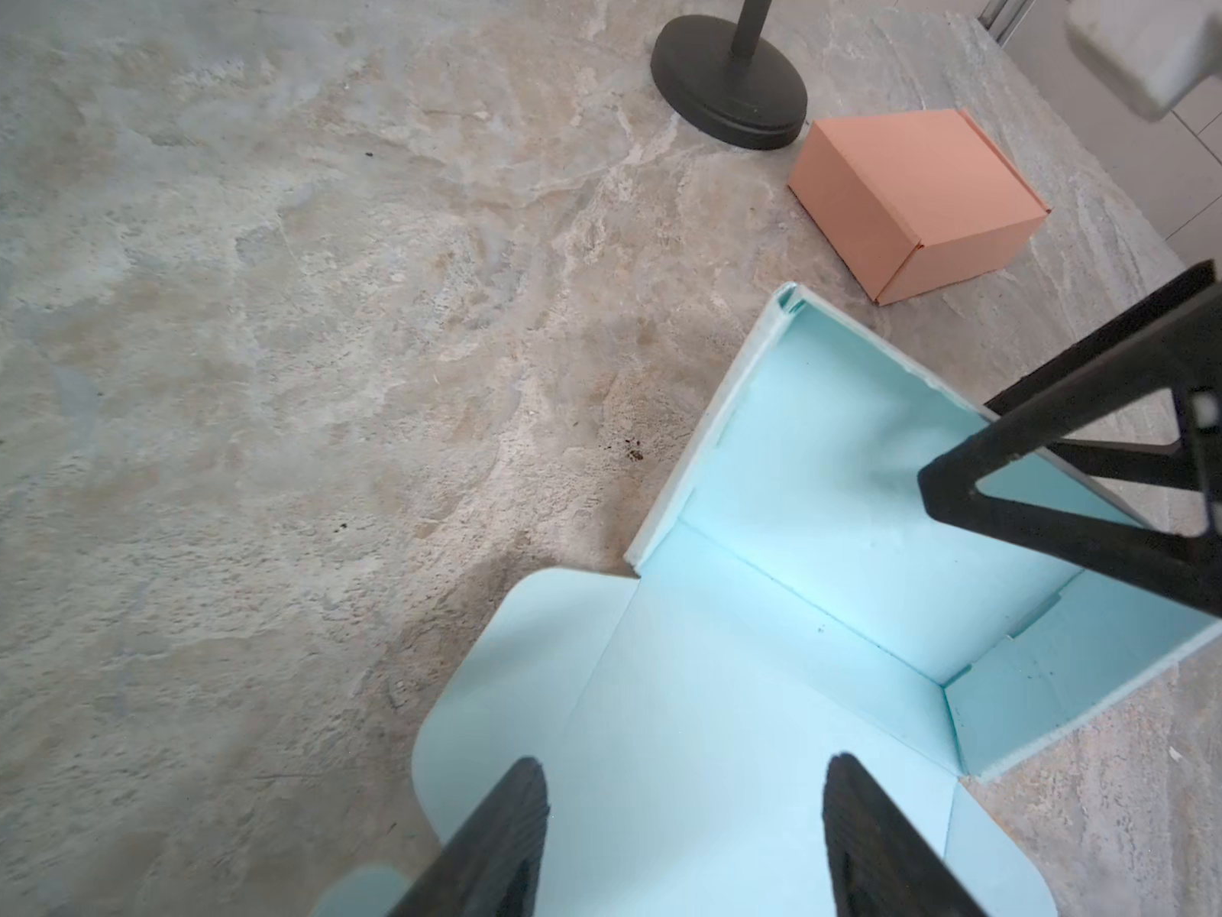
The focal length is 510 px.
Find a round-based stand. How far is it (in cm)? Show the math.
Pixel: (737, 93)
Opposite edges: (651, 69), (806, 95)
Span in the image = √((806 − 651)² + (95 − 69)²) = 157 px
Actual span ≈ 11.3 cm
Depth = focal length × actual span ÷ span in the image = 510 × 11.3 ÷ 157 = 36.7 cm
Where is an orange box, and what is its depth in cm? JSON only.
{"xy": [916, 196], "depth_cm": 30.9}
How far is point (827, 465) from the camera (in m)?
0.185
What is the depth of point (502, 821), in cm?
7.6
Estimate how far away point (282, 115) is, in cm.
25.0
